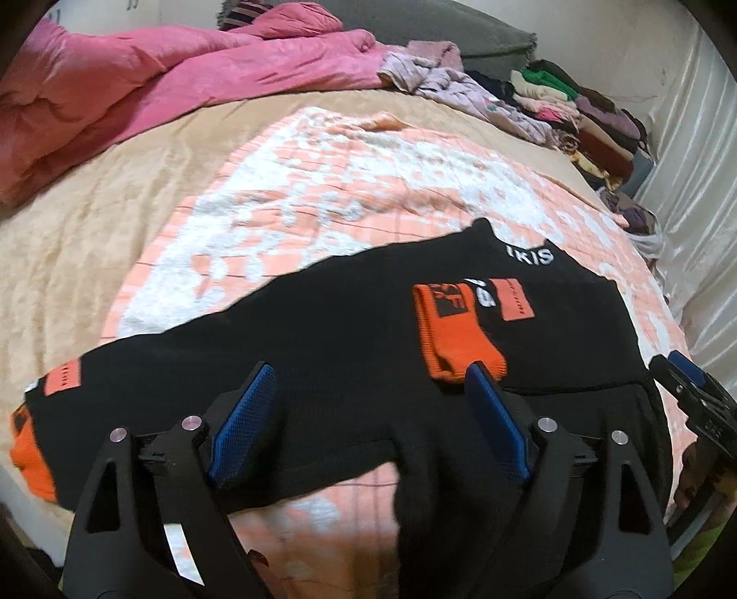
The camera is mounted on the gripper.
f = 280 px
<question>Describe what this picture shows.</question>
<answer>A black long-sleeved garment with orange cuffs is spread on a patterned cloth on a bed, with gripper jaws in the foreground and a pile of clothes in the background.</answer>
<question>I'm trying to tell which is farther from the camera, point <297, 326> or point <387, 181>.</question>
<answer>point <387, 181></answer>
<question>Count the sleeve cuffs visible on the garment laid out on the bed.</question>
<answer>Two</answer>
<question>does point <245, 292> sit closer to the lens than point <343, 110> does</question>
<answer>yes</answer>
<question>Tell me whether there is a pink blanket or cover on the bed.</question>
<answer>Yes, there is.</answer>
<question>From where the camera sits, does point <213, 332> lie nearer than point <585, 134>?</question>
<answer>yes</answer>
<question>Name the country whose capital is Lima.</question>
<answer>Peru</answer>
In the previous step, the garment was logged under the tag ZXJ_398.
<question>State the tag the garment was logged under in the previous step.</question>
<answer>ZXJ_398</answer>
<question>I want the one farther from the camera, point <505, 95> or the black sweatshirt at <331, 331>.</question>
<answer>point <505, 95></answer>
